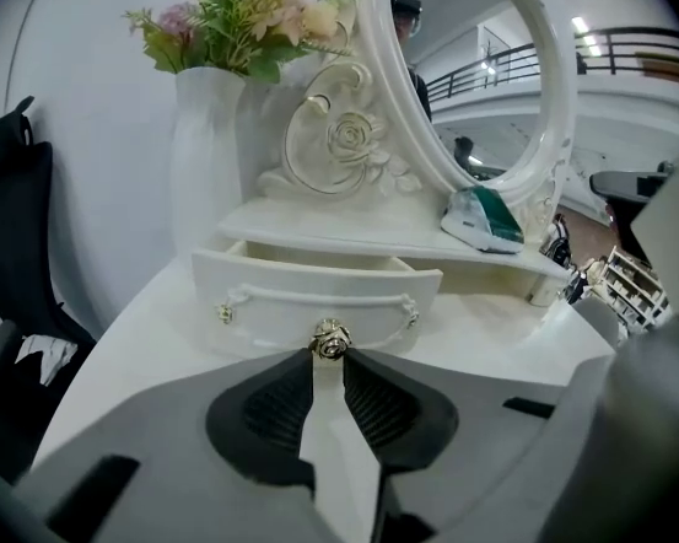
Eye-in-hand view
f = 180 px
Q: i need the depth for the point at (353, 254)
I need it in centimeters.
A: The depth is 17.7 cm.
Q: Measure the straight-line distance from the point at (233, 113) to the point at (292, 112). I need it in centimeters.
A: roughly 9.8 cm
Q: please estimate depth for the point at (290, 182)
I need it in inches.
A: I'd say 9.5 in.
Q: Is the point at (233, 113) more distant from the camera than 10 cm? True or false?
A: True
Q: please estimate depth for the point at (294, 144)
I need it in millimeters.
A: Its depth is about 211 mm.
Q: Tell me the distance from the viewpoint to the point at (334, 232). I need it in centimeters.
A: About 17.5 cm from the camera.
